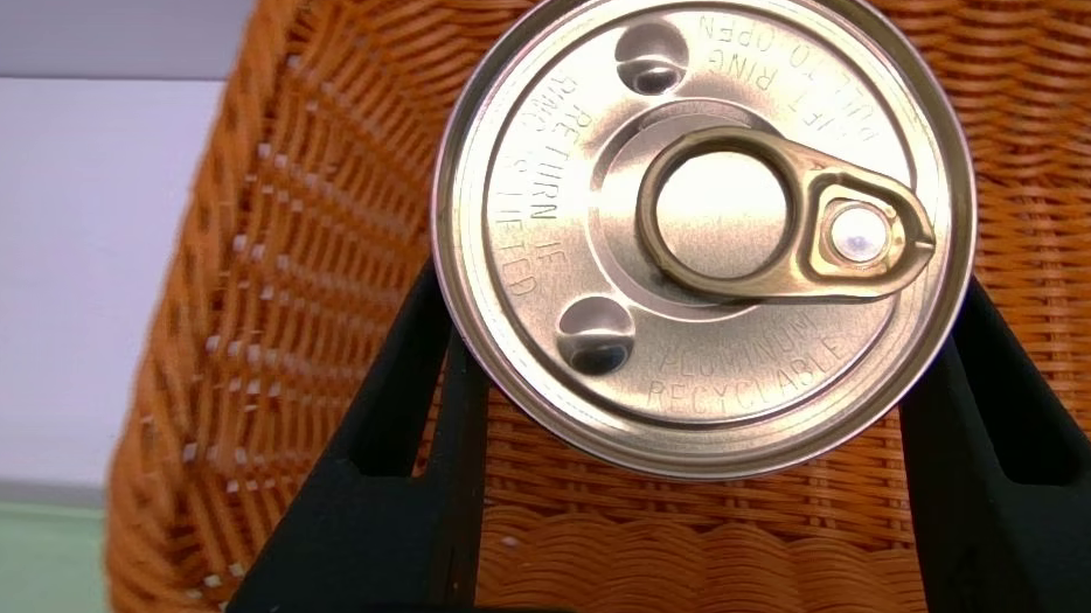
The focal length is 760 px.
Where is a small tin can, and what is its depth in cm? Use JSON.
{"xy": [707, 176], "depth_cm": 9.4}
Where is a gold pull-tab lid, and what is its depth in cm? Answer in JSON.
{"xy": [831, 223], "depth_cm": 9.3}
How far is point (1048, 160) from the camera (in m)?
0.262
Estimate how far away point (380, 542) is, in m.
0.075
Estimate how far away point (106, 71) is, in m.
0.314
